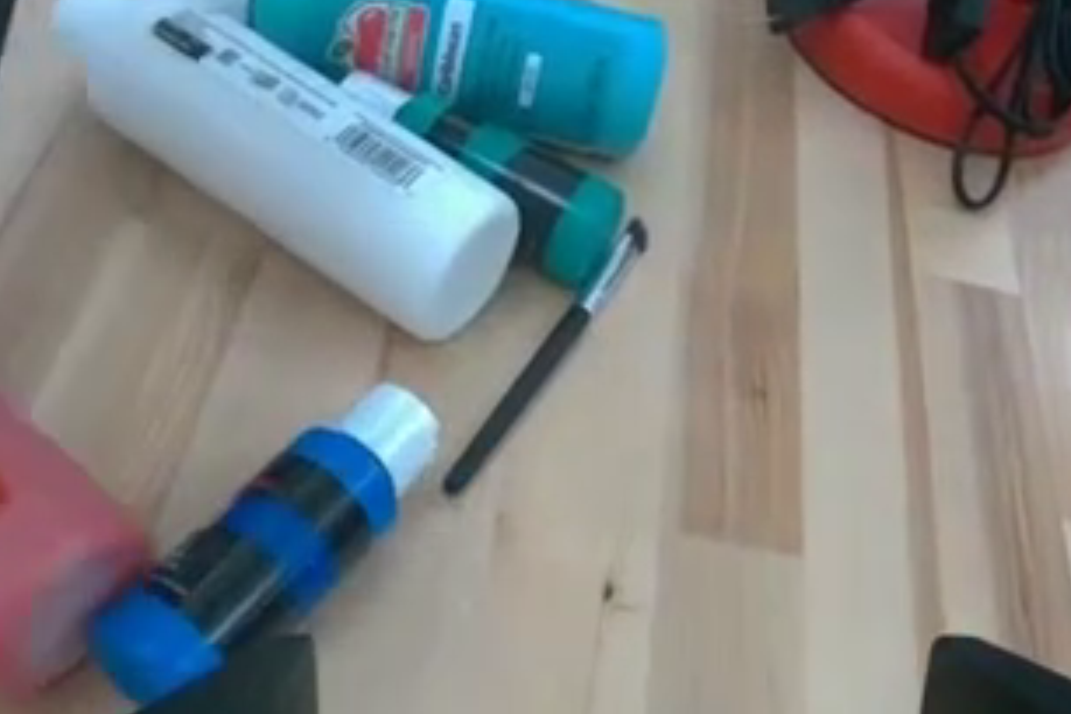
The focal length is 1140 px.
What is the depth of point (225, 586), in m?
0.26
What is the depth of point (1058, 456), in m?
0.38
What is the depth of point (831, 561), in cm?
33.2
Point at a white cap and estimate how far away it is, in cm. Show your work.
Position in the image: (390, 425)
Edges: (364, 397), (425, 464)
Span in pixels = sqrt((425 - 364)**2 + (464 - 397)**2) = 91 px
Real span ~ 2.4 cm
Distance = focal length * real span / span in pixels = 1140 * 2.4 / 91 = 30.1 cm
